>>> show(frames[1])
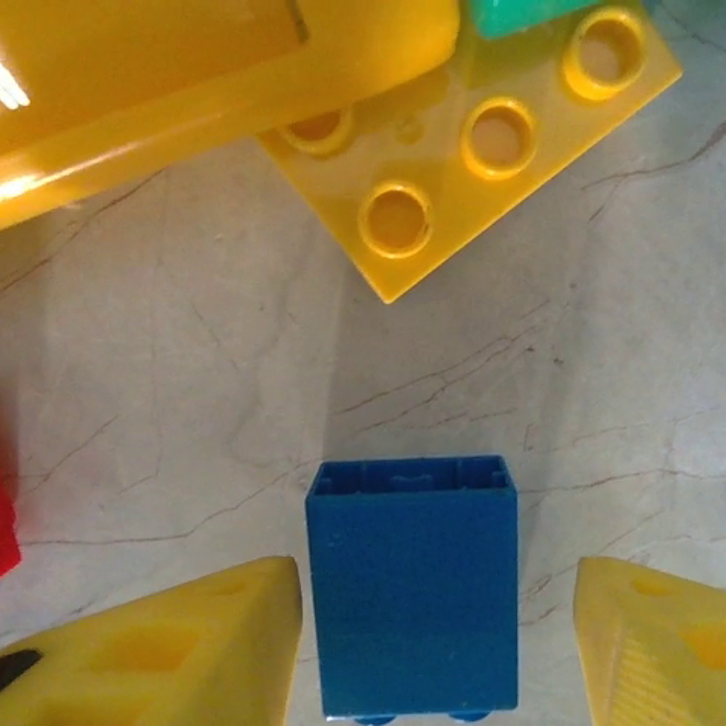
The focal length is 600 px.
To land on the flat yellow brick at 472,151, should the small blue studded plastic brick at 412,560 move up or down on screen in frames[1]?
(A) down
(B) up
B
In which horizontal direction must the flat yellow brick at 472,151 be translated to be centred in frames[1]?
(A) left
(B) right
A
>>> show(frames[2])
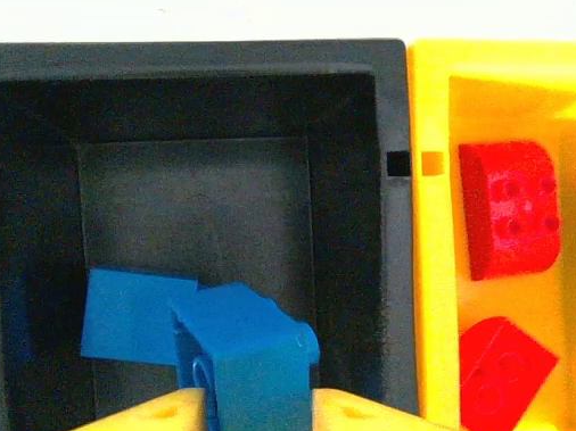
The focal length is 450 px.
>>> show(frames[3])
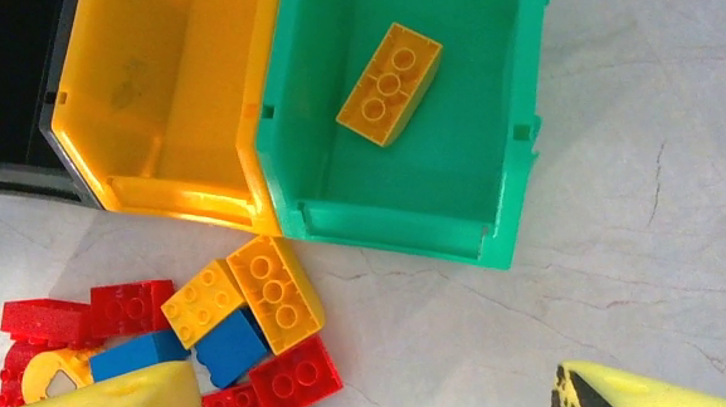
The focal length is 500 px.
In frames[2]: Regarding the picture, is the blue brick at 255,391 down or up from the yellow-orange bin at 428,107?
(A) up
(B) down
B
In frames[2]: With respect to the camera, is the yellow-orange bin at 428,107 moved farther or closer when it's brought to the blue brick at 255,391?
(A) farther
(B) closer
B
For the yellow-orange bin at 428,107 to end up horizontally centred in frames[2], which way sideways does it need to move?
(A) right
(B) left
B
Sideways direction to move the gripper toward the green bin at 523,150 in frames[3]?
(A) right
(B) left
A
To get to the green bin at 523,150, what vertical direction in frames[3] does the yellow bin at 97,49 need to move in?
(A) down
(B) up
A
